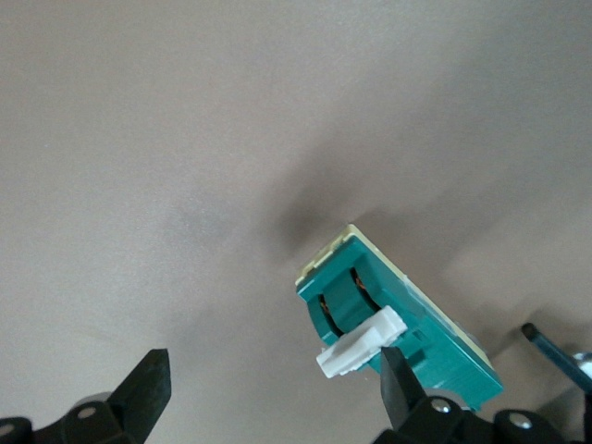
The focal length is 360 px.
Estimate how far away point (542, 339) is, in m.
0.202
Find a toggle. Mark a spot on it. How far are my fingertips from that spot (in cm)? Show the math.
Where the fingertips would meet: at (274, 353), depth ≈ 16.4 cm
Toggle: at (361, 343), depth ≈ 15.8 cm
Forward = object depth - fingertip depth = 15.8 - 16.4 = -0.6 cm
Right of the fingertips ≈ 3.9 cm
Down from the fingertips ≈ -0.6 cm
Total distance = √(forward² + right² + down²) = √((-0.6)² + 3.9² + (-0.6)²) = 4.0 cm
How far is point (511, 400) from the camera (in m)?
0.230
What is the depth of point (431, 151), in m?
0.186
